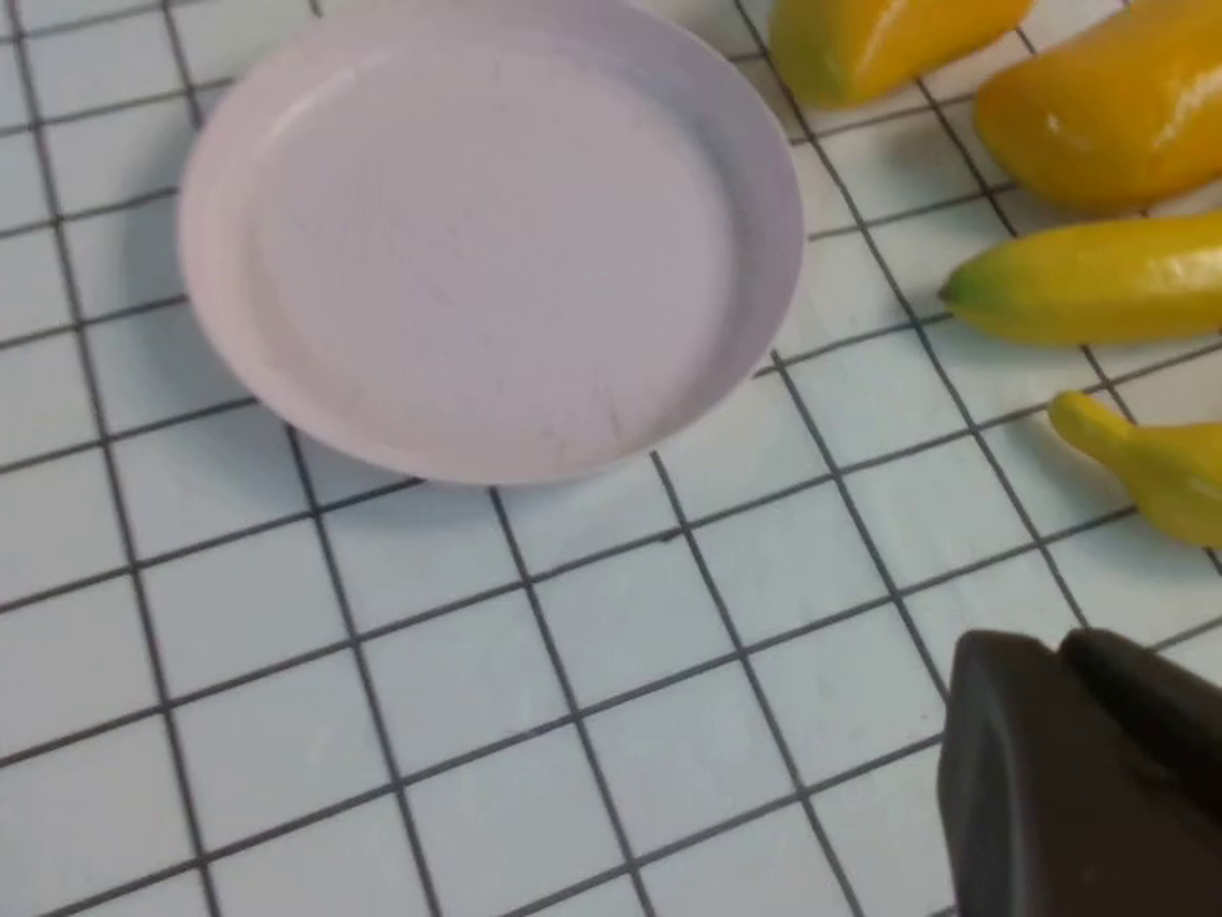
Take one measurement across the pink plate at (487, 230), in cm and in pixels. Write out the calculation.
Actual span ≈ 18.2 cm
Edge pixels: (178, 242), (802, 242)
Span in the image = 802 - 178 = 624 px
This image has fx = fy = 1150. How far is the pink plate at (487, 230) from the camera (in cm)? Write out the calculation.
Distance from the camera = focal length · actual span / span in the image = 1150 · 18.2 / 624 = 33.5 cm
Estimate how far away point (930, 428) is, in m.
0.344
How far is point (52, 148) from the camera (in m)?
0.365
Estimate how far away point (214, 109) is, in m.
0.350
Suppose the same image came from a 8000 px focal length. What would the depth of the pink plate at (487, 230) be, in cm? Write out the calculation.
Distance from the camera = focal length · actual span / span in the image = 8000 · 18.2 / 624 = 233.3 cm
